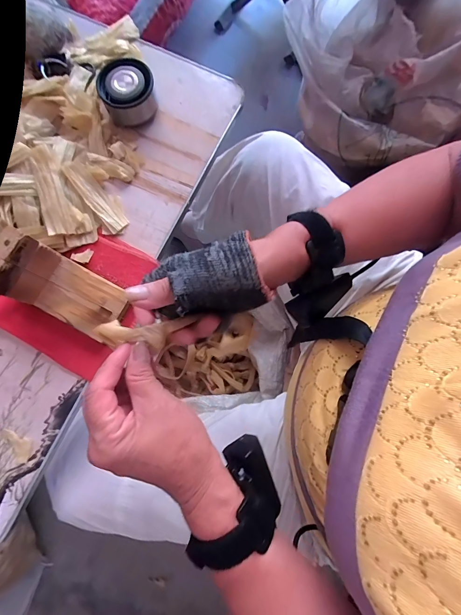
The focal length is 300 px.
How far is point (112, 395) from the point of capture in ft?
0.69

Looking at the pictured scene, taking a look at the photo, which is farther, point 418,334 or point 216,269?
point 216,269

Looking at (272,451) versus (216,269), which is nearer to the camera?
(216,269)

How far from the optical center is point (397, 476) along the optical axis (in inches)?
6.19

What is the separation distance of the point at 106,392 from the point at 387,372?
0.626 ft

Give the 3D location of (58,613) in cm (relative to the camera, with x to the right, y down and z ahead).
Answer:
(-41.0, 73.0, 71.0)

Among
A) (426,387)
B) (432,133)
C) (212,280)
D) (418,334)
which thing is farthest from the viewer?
(432,133)

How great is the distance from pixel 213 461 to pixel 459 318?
18.7cm

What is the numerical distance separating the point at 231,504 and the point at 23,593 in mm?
886

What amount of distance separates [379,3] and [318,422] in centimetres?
77.3

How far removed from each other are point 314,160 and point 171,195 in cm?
20.9

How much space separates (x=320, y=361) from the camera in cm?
28.1

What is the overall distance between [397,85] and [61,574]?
1.30m

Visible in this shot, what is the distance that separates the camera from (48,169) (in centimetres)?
32.2

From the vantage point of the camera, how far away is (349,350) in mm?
262

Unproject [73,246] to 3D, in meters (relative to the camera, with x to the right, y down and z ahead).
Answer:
(-0.176, -0.069, 0.332)

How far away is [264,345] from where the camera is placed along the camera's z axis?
57.7cm

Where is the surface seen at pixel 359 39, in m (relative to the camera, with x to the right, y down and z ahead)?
(0.267, -0.552, 0.614)

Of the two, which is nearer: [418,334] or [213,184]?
[418,334]

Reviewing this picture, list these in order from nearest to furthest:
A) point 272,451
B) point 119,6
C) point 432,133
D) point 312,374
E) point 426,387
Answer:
point 426,387, point 312,374, point 272,451, point 432,133, point 119,6

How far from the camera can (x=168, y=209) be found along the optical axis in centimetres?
35.1

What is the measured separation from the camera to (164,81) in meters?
0.37

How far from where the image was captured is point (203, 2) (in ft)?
2.81
